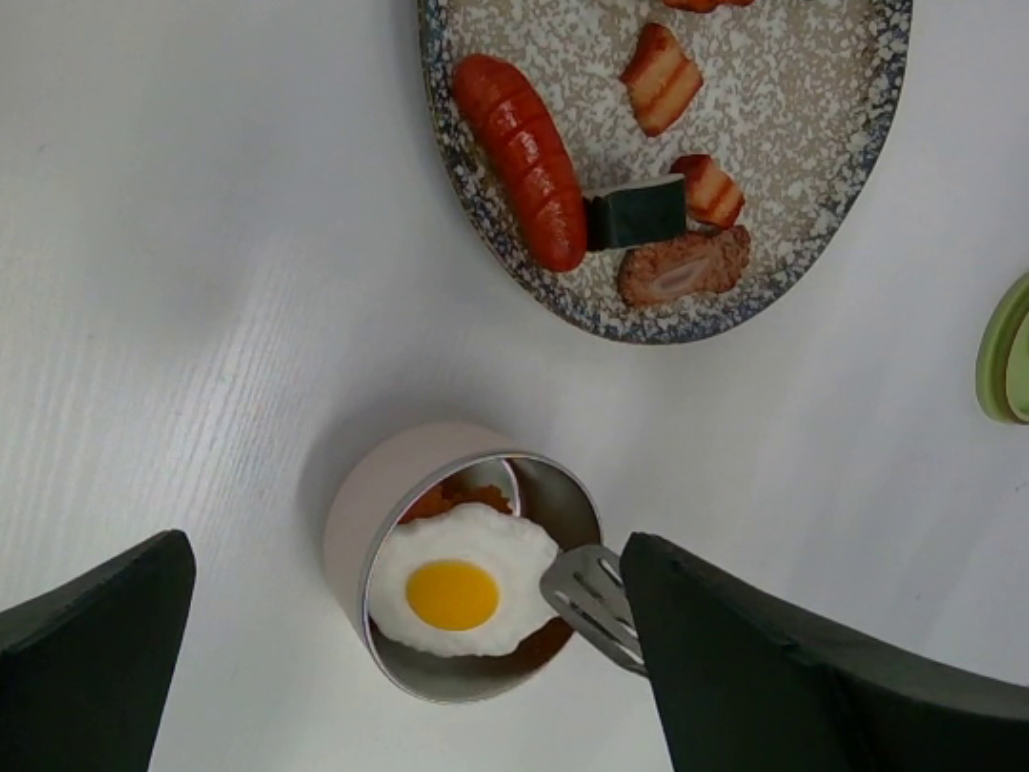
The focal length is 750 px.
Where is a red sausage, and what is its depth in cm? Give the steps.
Position in the image: (498, 100)
Endpoints: (474, 53), (580, 262)
Apparent size = sqrt((580 - 474)^2 + (262 - 53)^2) = 234 px
Physical size: about 9.3 cm
Distance from the camera = focal length * physical size / apparent size = 750 * 9.3 / 234 = 29.8 cm
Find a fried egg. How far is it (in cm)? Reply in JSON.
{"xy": [454, 576], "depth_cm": 32.0}
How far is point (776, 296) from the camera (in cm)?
38.5
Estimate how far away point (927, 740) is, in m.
0.06
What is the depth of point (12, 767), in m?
0.08
